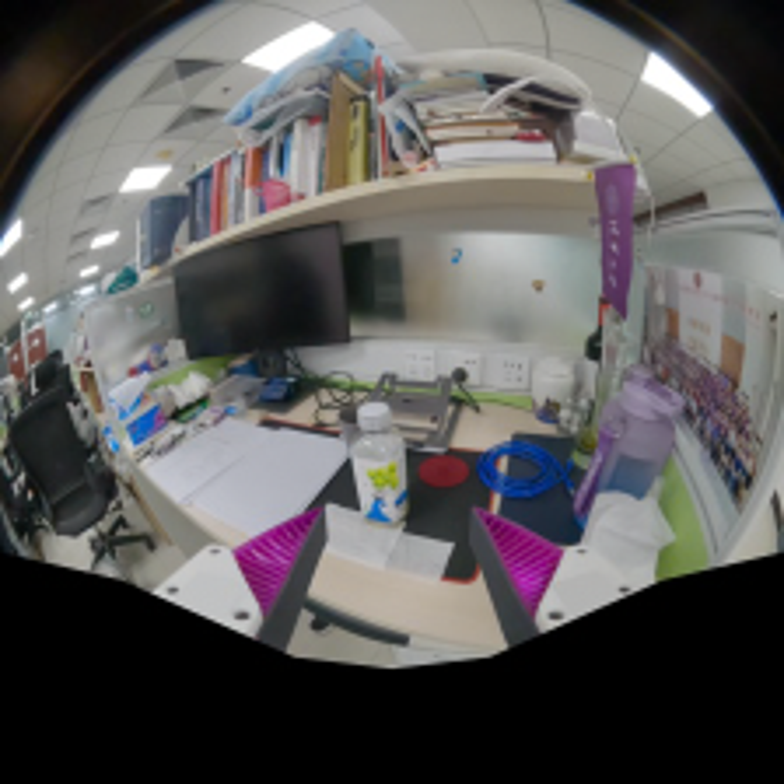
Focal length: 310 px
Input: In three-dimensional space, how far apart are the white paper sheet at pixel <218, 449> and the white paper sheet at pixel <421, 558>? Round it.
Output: 0.52 metres.
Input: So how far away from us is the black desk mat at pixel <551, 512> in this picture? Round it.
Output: 0.39 metres.
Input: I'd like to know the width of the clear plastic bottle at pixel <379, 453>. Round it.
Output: 0.06 metres.
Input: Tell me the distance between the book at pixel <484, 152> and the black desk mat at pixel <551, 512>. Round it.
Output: 0.55 metres.
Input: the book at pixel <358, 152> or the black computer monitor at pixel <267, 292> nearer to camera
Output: The book.
